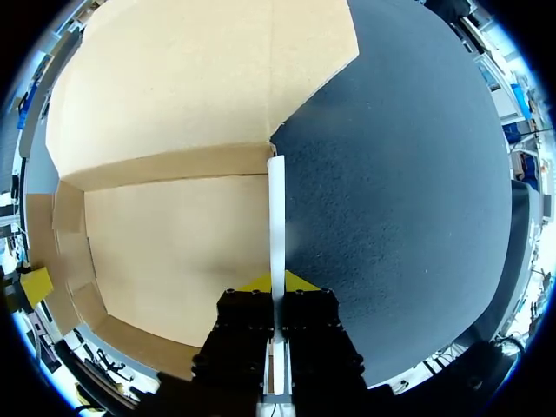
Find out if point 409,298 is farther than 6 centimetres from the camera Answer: yes
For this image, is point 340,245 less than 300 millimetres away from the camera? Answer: yes
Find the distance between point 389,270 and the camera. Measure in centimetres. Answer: approx. 11.1 centimetres
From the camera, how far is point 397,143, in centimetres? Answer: approx. 10.6 centimetres
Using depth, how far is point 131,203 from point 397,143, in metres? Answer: approx. 0.197 metres
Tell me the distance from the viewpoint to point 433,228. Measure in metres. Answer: approx. 0.110 metres
